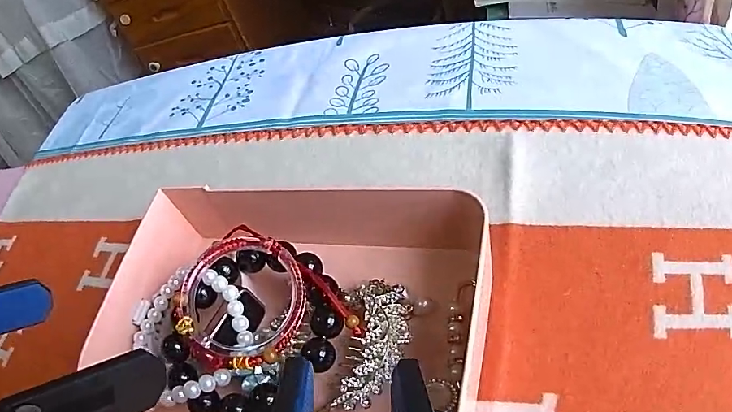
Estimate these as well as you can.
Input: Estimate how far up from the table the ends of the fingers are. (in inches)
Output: 3.2 inches
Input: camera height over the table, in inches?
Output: 8.0 inches
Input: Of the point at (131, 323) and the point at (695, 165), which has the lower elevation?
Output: the point at (695, 165)
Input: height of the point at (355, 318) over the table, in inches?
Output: 0.8 inches
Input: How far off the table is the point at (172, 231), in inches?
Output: 1.0 inches
